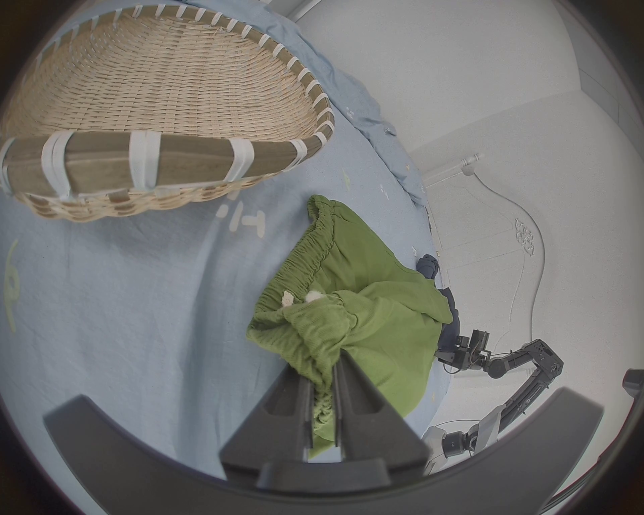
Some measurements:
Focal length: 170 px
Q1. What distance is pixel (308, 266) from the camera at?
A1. 15.4 centimetres

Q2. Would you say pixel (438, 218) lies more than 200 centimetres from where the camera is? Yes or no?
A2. No

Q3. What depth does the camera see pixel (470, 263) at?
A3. 81.0 centimetres

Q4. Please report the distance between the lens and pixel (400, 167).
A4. 63.9 centimetres

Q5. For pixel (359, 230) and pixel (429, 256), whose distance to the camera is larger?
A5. Pixel (429, 256)

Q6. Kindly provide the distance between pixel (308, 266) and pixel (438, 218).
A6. 123.6 centimetres

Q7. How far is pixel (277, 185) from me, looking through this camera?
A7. 16.9 centimetres

